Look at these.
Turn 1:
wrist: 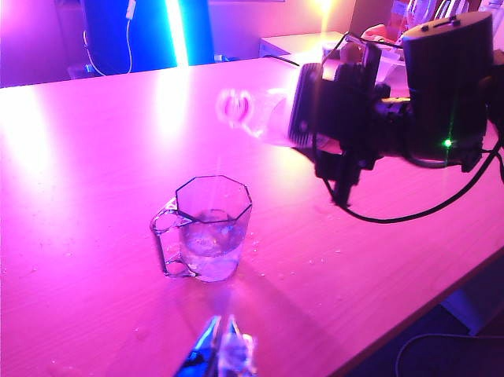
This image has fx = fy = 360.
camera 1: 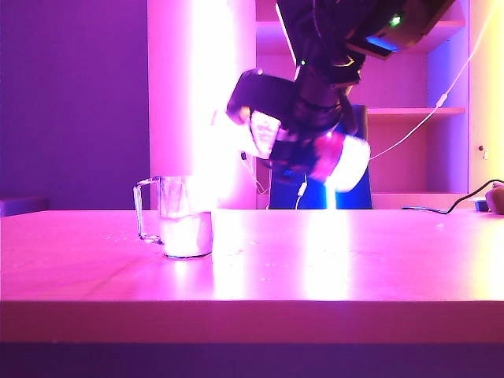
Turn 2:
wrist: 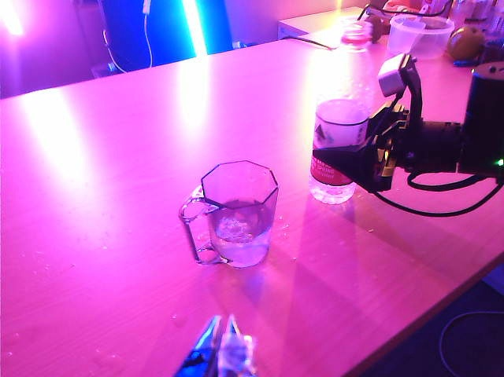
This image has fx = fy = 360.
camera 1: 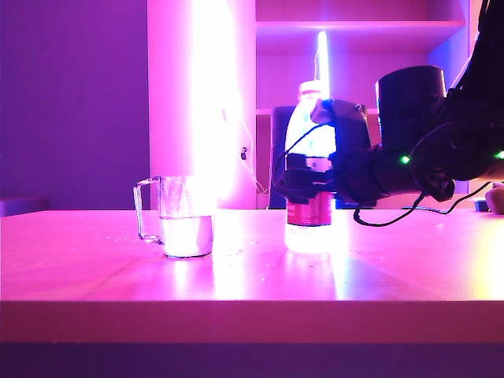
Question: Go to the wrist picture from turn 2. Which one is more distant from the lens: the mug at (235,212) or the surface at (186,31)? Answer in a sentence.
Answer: From the camera's viewpoint, the farther of the mug at (235,212) and the surface at (186,31) is the surface at (186,31).

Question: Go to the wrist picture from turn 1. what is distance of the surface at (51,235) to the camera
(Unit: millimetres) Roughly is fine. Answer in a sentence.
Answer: From where the picture was taken, the surface at (51,235) is about 448 millimetres away.

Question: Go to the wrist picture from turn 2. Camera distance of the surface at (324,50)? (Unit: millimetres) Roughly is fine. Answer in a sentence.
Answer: The surface at (324,50) lies at roughly 999 millimetres from the camera.

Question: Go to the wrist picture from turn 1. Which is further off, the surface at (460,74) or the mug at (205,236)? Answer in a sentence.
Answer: Looking at the surface at (460,74) and the mug at (205,236), the one further back is the mug at (205,236).

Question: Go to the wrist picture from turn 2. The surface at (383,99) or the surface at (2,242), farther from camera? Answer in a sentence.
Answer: For the surface at (383,99) versus the surface at (2,242), the deeper object is the surface at (383,99).

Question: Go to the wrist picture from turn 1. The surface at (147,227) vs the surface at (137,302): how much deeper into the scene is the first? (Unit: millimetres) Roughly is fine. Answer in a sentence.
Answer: The depth gap between the surface at (137,302) and the farther surface at (147,227) is 90 millimetres.

